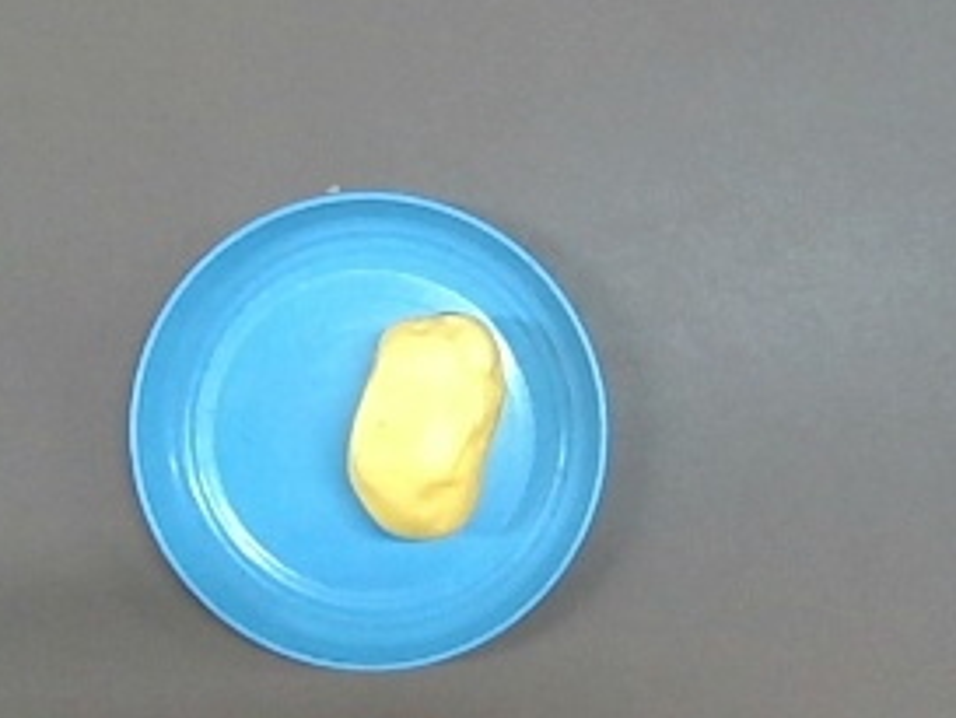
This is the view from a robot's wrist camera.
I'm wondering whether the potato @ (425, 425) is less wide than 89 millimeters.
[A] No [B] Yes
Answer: [B] Yes
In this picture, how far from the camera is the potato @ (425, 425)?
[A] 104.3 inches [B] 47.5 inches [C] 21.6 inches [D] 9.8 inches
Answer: [C] 21.6 inches
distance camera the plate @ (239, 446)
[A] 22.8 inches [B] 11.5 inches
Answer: [A] 22.8 inches
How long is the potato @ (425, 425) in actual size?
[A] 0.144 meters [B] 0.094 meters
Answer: [B] 0.094 meters
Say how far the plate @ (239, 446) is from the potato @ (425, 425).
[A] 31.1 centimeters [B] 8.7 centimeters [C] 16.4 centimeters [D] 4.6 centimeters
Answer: [B] 8.7 centimeters
